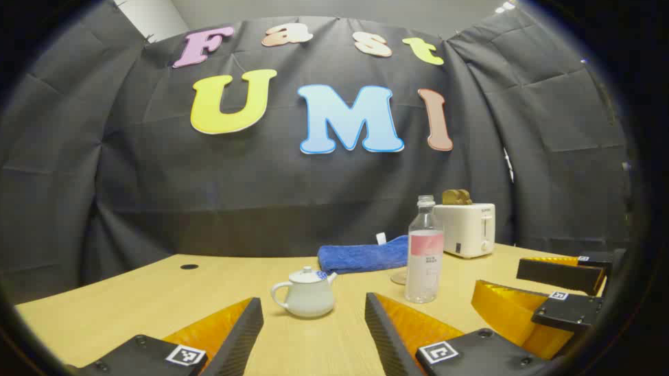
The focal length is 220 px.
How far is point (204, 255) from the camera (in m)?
0.73
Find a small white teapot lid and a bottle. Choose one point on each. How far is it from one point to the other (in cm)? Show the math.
Small white teapot lid: pixel (306, 276), depth ~ 33.1 cm
Bottle: pixel (425, 228), depth ~ 32.1 cm
Gap in the image plane ~ 21.1 cm
Depth gap = 33.1 - 32.1 = 1.0 cm
Distance = sqrt(gap in the image plane**2 + depth gap**2) = sqrt(21.1**2 + 1.0**2) = 21.1 cm
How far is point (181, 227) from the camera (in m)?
0.72
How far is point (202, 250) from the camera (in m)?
0.72
